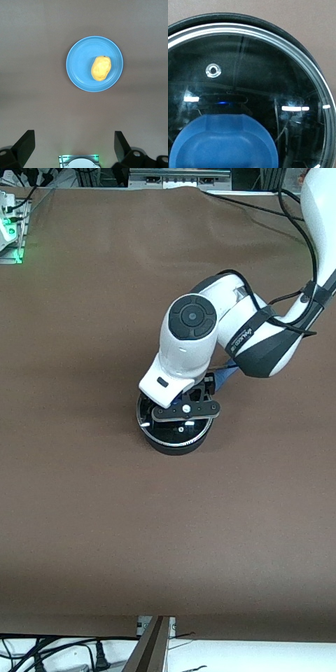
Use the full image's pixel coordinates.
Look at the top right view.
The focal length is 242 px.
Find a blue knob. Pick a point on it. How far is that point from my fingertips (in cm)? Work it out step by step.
Where the fingertips would meet: at (222, 166), depth: about 16.4 cm
Blue knob: at (223, 154), depth: about 13.4 cm
Ahead = object depth - fingertip depth = 13.4 - 16.4 = -3.0 cm
Right of the fingertips: about 0.2 cm
Down from the fingertips: about -1.8 cm
Straight-line distance = sqrt(ahead^2 + right^2 + down^2) = sqrt((-3.0)^2 + 0.2^2 + (-1.8)^2) = 3.5 cm
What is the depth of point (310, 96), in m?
0.164
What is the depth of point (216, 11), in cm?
24.8
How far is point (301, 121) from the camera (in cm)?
16.6
